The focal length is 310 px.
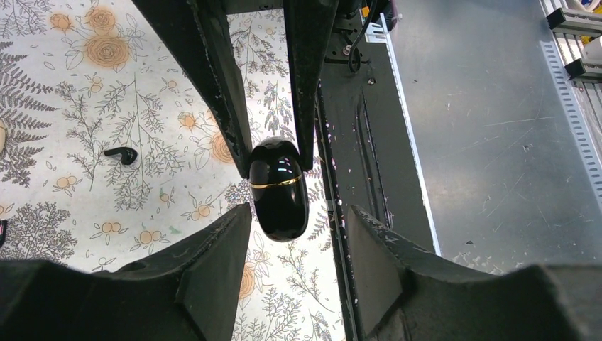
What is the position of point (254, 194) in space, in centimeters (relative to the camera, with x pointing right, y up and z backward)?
(-1.9, -0.8, -12.4)

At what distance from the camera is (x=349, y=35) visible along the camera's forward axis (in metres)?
0.428

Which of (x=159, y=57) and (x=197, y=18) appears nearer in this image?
(x=197, y=18)

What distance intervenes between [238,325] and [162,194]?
155 mm

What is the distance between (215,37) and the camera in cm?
10.2

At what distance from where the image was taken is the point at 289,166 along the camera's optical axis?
124 millimetres

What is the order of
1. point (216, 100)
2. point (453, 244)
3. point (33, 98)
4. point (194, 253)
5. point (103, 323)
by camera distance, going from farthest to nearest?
point (453, 244), point (33, 98), point (216, 100), point (194, 253), point (103, 323)

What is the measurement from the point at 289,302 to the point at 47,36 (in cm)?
38.5

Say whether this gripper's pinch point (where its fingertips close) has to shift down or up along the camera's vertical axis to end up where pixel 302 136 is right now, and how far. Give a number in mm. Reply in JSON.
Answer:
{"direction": "up", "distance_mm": 34}

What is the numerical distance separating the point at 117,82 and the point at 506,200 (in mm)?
534

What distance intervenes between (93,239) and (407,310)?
0.317 metres

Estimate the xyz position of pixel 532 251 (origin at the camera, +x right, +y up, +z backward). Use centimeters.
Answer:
(32.9, -11.2, -43.3)

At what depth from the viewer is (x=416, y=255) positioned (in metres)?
0.086

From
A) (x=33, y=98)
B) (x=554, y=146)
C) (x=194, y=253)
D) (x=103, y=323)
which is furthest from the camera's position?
(x=554, y=146)

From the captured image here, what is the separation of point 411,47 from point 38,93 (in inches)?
18.89

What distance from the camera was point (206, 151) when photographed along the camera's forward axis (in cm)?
34.1

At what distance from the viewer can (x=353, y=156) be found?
0.391 m

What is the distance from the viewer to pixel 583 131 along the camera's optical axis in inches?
21.23

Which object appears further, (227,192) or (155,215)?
(227,192)

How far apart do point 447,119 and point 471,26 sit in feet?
0.675

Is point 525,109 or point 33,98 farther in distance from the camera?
point 525,109

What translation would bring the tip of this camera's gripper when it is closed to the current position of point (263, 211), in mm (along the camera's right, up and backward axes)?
(-13, 4, 25)

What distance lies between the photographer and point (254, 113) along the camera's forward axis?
0.370 meters

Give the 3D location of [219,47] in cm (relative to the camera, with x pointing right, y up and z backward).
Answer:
(-2.9, 4.4, -10.7)

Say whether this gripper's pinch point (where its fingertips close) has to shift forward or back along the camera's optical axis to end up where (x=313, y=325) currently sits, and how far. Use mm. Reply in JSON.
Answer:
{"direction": "forward", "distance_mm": 176}

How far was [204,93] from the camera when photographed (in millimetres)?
110

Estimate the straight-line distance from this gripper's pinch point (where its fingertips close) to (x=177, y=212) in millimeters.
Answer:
211
